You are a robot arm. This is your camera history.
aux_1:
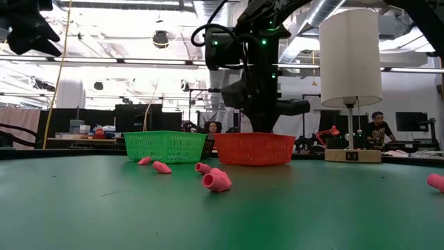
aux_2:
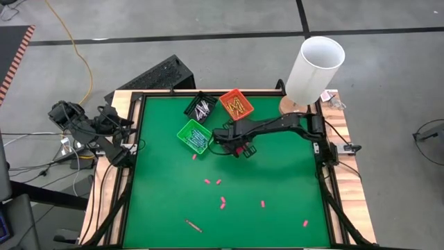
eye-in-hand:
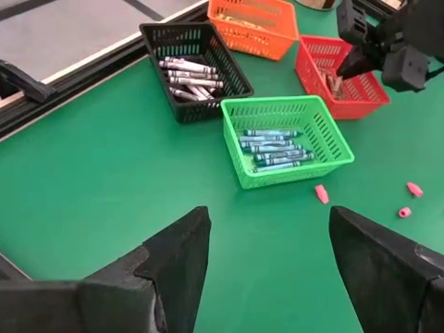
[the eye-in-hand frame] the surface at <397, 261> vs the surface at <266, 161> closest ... surface at <397, 261>
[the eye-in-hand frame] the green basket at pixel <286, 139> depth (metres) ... 0.44
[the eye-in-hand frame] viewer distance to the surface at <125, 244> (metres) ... 0.32
